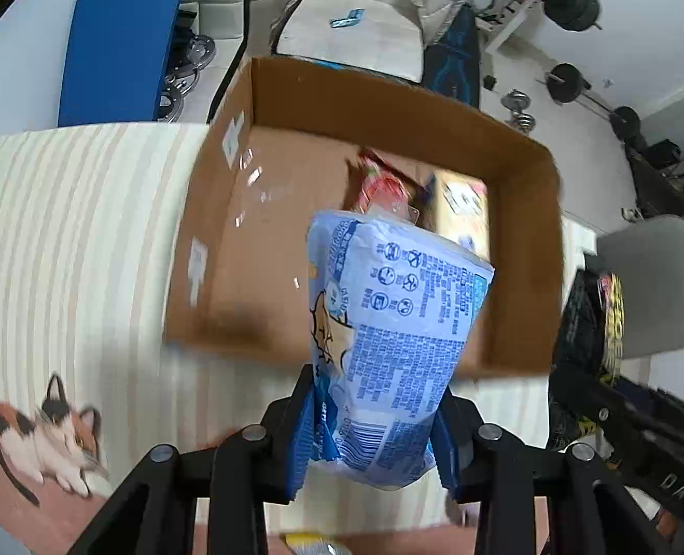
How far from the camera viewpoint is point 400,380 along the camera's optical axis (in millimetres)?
85

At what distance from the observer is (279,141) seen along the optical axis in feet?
1.063

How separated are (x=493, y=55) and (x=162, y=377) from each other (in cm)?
202.9

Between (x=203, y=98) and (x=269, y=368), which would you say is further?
(x=203, y=98)

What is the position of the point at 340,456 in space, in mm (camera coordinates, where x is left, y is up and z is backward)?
(1, -60, -95)

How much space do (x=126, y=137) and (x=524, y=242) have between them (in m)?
0.483

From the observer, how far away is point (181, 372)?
0.286 metres

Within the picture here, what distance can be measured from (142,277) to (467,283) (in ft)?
1.047

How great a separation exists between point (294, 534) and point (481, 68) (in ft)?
6.172

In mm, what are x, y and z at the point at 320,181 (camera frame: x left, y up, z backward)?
(24, 101, -329)

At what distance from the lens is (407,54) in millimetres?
737

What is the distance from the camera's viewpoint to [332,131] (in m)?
0.320

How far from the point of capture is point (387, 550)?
300 mm

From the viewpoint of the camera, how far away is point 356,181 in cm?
33.6

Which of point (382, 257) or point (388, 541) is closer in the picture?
point (382, 257)

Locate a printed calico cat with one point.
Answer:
[51,435]

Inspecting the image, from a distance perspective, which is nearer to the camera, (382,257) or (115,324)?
(382,257)

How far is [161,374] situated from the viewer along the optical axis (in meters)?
0.281
